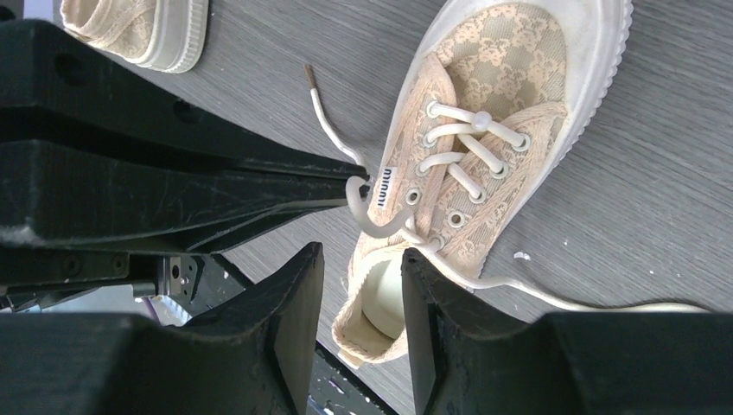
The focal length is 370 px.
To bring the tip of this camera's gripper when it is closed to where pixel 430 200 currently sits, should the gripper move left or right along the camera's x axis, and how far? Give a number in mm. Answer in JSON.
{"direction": "right", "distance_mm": 34}

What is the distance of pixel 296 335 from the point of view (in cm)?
9.2

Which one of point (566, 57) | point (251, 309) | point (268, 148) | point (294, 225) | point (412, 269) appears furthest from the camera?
point (294, 225)

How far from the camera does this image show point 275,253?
35.8 centimetres

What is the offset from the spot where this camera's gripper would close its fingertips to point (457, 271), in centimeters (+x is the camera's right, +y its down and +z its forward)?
(5.0, 1.6, 4.5)

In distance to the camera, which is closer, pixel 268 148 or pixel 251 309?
pixel 251 309

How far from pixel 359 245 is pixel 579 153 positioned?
0.14m

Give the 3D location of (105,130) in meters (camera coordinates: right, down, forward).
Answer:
(-0.068, -0.020, 0.096)

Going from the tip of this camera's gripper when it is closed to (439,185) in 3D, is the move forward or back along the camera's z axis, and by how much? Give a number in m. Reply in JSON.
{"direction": "forward", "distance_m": 0.037}

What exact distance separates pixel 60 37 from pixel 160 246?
0.07 meters

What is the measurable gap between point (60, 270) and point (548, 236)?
0.23 m

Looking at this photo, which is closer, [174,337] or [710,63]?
[174,337]

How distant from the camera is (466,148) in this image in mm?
193

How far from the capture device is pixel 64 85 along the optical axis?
88 mm

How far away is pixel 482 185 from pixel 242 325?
5.80 inches

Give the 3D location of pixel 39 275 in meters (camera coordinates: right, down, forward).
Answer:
(-0.082, 0.017, 0.092)

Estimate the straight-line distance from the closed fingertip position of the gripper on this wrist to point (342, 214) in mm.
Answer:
157

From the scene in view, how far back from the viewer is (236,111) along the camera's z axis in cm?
33.6

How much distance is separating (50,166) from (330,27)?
0.740ft

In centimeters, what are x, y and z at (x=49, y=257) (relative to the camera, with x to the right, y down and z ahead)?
(-8.2, 1.2, 9.5)

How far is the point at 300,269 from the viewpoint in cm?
11.0

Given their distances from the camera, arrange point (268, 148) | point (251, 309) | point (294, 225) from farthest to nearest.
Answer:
point (294, 225) → point (268, 148) → point (251, 309)

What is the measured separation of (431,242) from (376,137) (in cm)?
11.1

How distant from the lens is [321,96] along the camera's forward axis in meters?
0.29

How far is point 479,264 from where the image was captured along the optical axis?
20.3 cm

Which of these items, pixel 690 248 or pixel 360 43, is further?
pixel 360 43

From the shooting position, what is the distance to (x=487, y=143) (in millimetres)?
181
